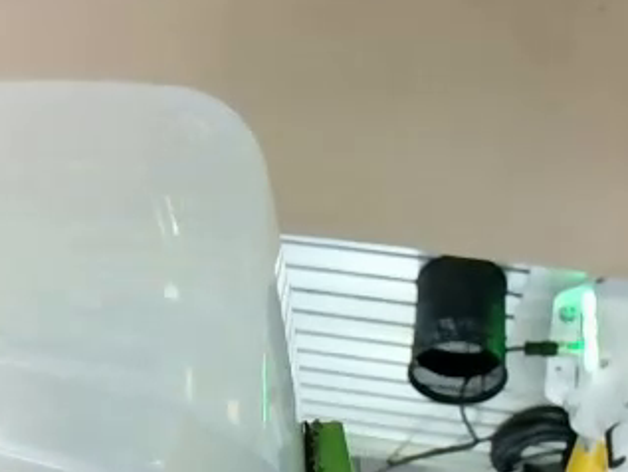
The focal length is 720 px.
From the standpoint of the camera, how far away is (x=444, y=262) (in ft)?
1.962

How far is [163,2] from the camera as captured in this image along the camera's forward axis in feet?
1.050

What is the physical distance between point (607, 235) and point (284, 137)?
0.594ft

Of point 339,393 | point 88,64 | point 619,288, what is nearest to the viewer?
point 88,64

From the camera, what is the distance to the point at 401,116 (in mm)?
344

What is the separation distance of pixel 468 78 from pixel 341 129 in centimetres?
6.9

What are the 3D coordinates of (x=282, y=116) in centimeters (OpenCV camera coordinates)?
(-1.6, -6.0, 35.6)

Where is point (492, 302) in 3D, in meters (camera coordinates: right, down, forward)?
(0.145, 0.052, 0.571)

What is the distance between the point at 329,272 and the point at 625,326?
0.259 m

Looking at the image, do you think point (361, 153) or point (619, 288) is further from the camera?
point (619, 288)

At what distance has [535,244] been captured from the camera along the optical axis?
1.265 feet

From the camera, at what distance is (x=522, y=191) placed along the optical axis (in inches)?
14.27

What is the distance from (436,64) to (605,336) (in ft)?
1.001

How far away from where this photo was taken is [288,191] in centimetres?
38.8

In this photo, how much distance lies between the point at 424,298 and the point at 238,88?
30.1cm

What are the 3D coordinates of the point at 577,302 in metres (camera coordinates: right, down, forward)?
(0.219, 0.052, 0.569)

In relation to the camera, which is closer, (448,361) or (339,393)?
(448,361)

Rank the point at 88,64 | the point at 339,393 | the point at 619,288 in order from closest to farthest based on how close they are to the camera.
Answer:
the point at 88,64 < the point at 619,288 < the point at 339,393

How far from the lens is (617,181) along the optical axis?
1.136 feet

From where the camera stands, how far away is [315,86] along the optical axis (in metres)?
0.340

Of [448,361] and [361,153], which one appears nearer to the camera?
[361,153]

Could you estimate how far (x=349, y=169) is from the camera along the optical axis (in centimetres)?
37.2

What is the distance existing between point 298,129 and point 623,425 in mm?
311
